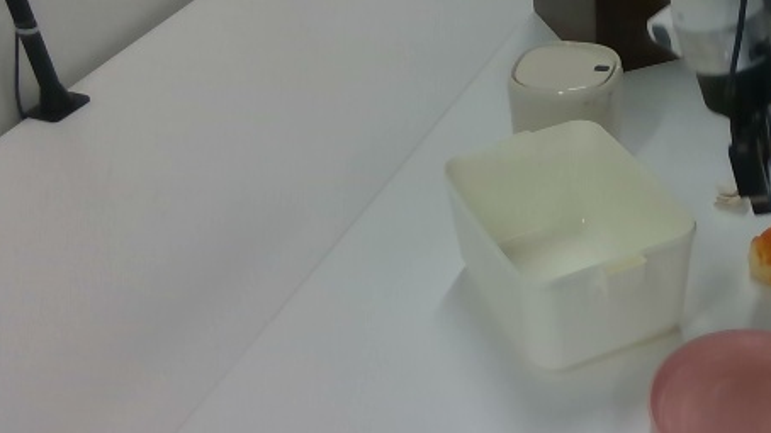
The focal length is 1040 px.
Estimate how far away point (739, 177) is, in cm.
96.3
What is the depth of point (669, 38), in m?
0.965
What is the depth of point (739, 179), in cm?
96.5
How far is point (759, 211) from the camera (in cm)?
101.0
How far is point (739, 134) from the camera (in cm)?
96.8
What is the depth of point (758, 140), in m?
0.971
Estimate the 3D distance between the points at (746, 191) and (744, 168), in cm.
2.6
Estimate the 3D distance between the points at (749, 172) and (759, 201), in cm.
5.4
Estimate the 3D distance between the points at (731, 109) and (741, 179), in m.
0.066
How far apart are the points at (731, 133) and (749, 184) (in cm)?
5.2
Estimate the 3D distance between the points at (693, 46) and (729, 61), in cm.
3.4
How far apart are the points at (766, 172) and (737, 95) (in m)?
0.088
